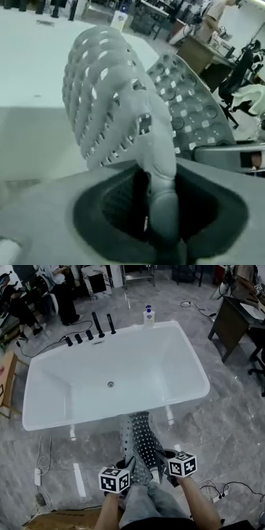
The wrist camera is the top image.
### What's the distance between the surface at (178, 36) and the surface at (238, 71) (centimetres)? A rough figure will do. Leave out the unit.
107

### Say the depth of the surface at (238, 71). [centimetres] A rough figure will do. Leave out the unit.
131

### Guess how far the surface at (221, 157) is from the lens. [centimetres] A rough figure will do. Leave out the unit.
17

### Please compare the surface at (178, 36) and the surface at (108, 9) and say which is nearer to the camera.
surface at (178, 36)

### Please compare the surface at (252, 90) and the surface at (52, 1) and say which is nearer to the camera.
surface at (252, 90)

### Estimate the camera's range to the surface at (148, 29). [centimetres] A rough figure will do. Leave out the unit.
314

